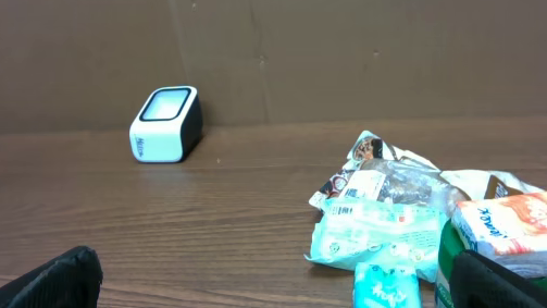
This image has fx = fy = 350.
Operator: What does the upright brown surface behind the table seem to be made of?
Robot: Cardboard
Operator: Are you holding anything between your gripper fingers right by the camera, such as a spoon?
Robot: No, no spoon is visible.
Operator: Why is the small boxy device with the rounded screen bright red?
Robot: It isn't red; the small boxy device is white and black.
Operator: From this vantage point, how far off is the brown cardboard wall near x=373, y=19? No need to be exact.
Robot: Approx. 0.53 m
